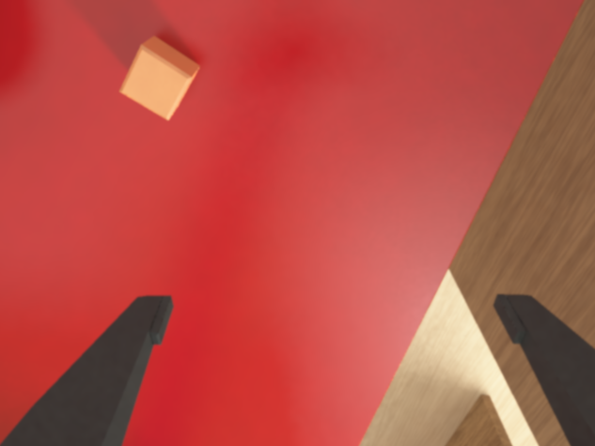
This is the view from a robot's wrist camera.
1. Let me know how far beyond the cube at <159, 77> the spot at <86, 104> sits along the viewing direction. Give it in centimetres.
3.0
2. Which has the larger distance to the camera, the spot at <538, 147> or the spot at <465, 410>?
spot at <465, 410>
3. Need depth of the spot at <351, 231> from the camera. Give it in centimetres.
27.0
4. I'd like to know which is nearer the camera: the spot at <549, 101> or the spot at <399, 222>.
spot at <399, 222>
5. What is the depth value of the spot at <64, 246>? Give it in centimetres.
27.1
